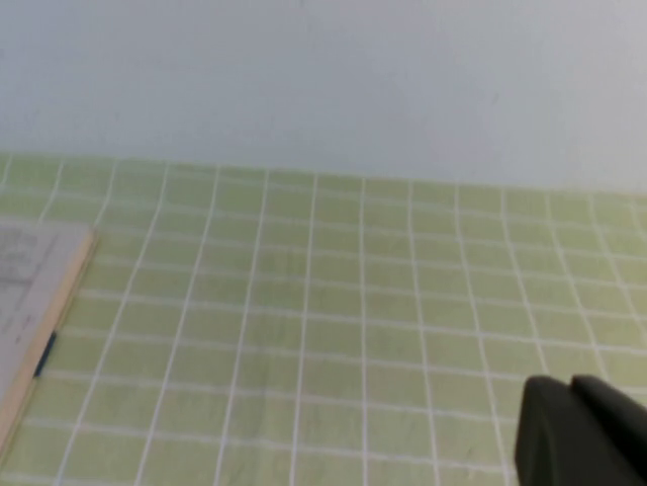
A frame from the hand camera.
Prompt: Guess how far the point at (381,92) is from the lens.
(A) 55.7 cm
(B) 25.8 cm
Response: (A)

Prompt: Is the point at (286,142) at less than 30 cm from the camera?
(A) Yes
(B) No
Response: (B)

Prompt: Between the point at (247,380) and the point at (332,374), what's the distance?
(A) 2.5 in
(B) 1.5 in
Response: (A)

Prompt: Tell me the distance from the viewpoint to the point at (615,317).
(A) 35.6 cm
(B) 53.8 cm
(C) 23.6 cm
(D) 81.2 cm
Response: (B)

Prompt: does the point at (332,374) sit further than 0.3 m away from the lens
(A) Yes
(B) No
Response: (A)

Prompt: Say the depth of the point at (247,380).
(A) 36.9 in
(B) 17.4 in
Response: (B)

